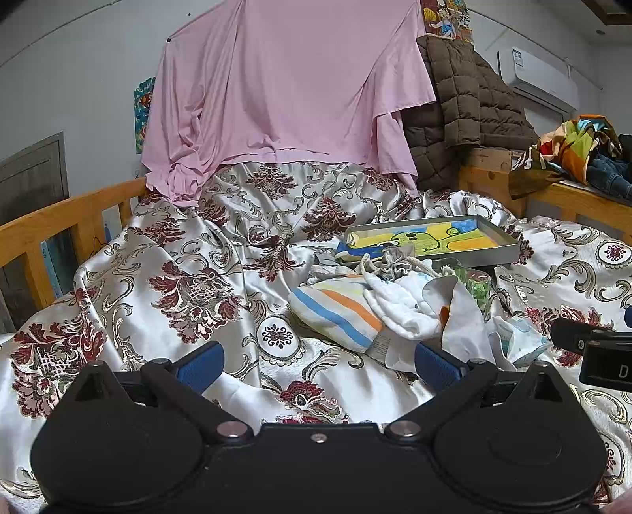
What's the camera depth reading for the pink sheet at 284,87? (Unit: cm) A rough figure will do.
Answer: Around 111 cm.
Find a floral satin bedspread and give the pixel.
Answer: 189,285
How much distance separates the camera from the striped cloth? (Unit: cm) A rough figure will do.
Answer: Approximately 34 cm.
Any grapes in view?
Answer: no
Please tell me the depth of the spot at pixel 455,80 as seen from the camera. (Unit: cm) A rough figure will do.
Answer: It's about 80 cm away.
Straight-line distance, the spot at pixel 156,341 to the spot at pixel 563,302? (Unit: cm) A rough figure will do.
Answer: Estimated: 61 cm.
